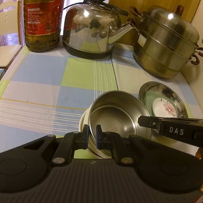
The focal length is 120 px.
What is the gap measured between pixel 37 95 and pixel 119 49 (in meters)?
0.430

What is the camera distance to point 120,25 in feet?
1.155

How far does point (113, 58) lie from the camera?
1.524ft

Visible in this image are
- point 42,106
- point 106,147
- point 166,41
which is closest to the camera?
point 106,147

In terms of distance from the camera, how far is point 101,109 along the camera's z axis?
208mm

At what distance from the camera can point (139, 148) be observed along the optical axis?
75 mm

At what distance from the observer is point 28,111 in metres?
0.253

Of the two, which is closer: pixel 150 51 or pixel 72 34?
pixel 72 34

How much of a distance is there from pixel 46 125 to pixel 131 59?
44.7 cm

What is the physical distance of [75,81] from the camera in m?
0.349

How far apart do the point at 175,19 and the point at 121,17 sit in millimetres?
243

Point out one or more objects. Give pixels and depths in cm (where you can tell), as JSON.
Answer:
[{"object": "checked tablecloth", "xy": [46, 87], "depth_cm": 30.9}, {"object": "steel bowl", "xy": [116, 115], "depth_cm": 21.7}, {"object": "white bowl", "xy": [82, 123]}]

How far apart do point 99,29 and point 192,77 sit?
1.868 ft

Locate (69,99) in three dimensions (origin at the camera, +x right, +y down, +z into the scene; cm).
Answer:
(-8.6, -0.4, 30.7)

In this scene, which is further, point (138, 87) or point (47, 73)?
point (138, 87)

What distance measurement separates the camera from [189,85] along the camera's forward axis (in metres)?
0.535

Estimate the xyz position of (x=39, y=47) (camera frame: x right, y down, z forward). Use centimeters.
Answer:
(-23.8, -21.0, 37.1)

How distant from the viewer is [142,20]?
0.366 meters
